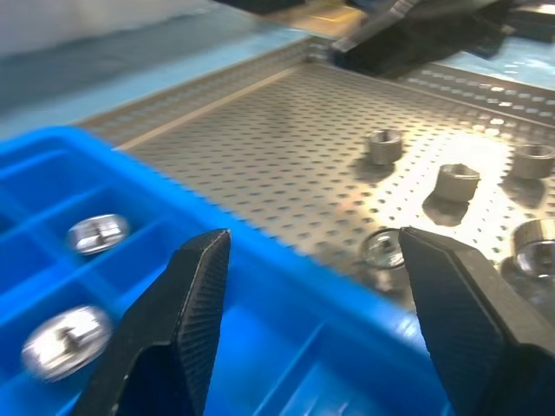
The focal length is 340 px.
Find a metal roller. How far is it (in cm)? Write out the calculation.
Location: (534, 236)
Edge pixels: (534, 220), (534, 276)
Size in pixels = 276 − 220 = 56 px
Real size ≈ 3.9 cm
Depth = focal length × real size / size in pixels = 340 × 3.9 / 56 = 23.7 cm
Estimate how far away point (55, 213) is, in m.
0.206
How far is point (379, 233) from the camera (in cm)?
23.6
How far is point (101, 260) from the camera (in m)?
0.178
